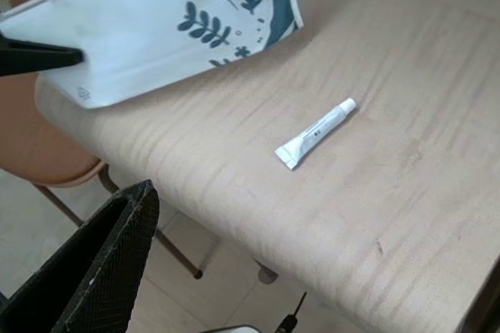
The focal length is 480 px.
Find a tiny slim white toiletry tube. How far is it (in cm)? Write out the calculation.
Position in the image: (291, 152)
Endpoints: (282, 161), (348, 98)
Size in pixels = sqrt((348 - 282)^2 + (161 - 98)^2) = 91 px
Actual size ≈ 7.3 cm
Distance from the camera = focal length * actual size / size in pixels = 480 * 7.3 / 91 = 38.5 cm
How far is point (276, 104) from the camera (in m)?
0.41
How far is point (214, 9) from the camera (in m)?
0.40
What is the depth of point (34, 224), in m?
1.44
